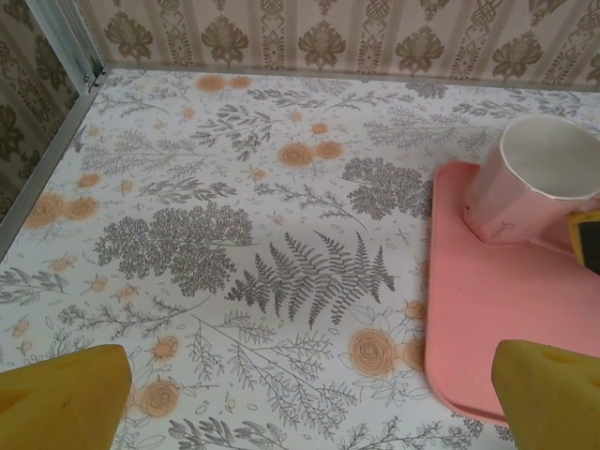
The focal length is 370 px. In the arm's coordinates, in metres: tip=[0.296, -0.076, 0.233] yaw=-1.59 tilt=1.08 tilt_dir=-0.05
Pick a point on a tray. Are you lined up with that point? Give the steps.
Tray: pixel (487, 328)
Going straight down, the gripper lands at: (295, 443)
Offset right in the image ~ 0.168 m
Offset up in the image ~ 0.085 m
Image right, in the arm's axes = (cos(yaw), sin(yaw)) = (cos(-1.59), sin(-1.59)) = (-0.019, -1.000)
Image up, in the arm's axes = (-sin(yaw), cos(yaw)) = (1.000, -0.019)
Move = offset right * image right + offset up * image up = 0.168 * (-0.019, -1.000) + 0.085 * (1.000, -0.019) = (0.082, -0.170) m
Goal = tip + move = (0.296, -0.076) + (0.082, -0.170) = (0.378, -0.246) m
Length of the move = sqrt(0.082**2 + (-0.170)**2) = 0.189 m
Lined up (within 0.02 m)? 0.189 >= 0.02, so no
